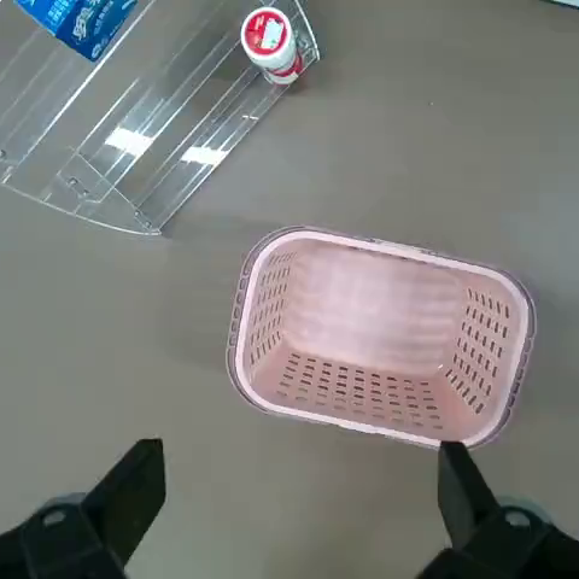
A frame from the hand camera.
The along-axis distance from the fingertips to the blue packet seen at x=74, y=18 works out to 24.1 cm.
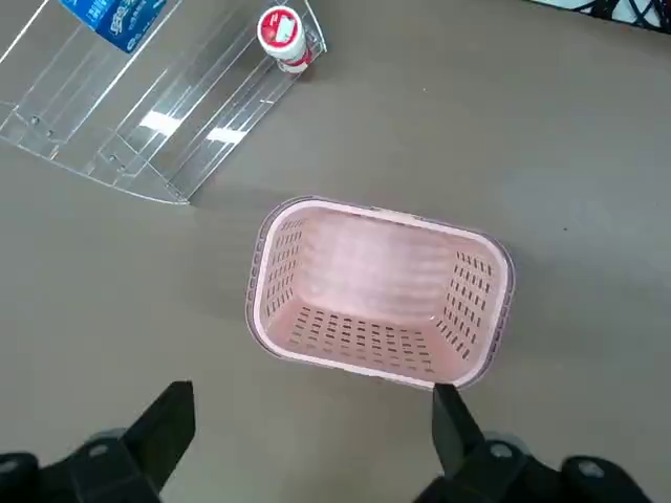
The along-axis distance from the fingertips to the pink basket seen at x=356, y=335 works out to 42.0 cm.
